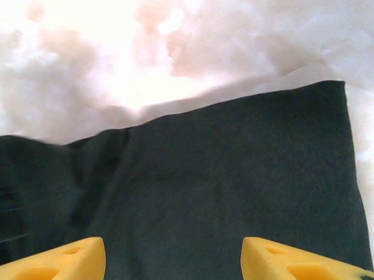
TCP to the shirt at x=224, y=170 along tool axis - 9.8 cm
gripper lateral delta to the shirt at x=224, y=170 - right by 3.8 cm
